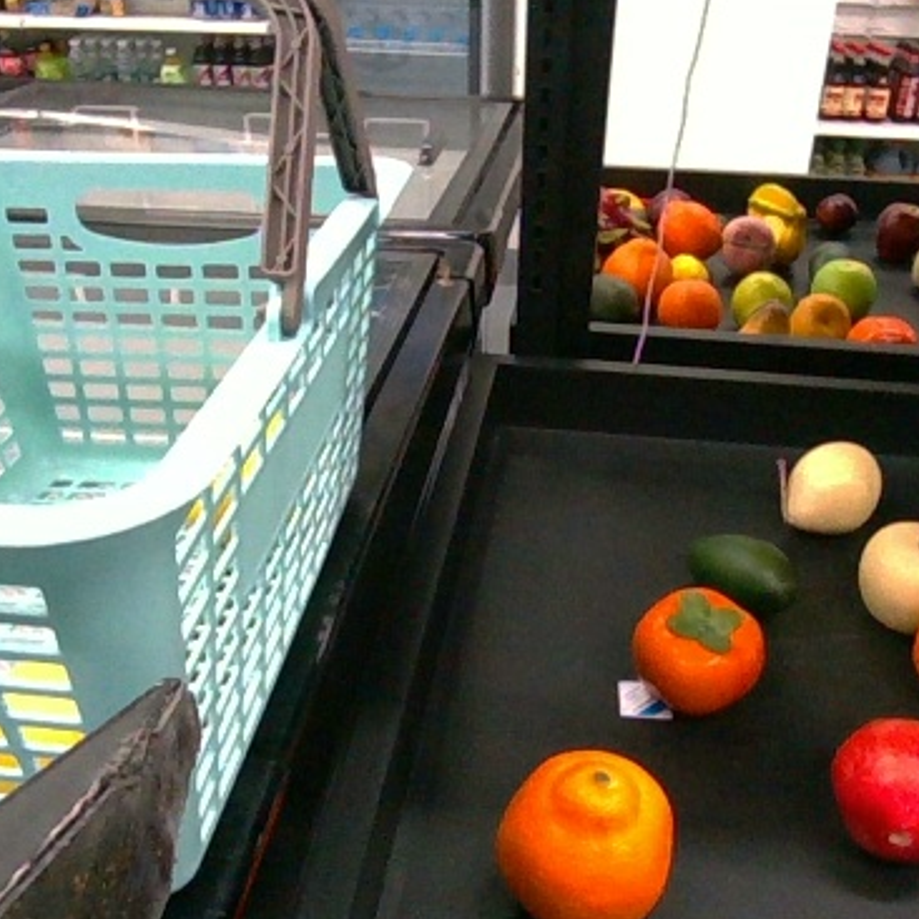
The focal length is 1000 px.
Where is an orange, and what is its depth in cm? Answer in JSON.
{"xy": [583, 842], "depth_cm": 48.3}
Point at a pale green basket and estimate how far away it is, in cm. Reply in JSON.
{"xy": [8, 475], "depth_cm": 59.5}
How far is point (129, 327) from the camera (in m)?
0.576
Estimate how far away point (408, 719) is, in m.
0.584
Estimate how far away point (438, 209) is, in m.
1.228
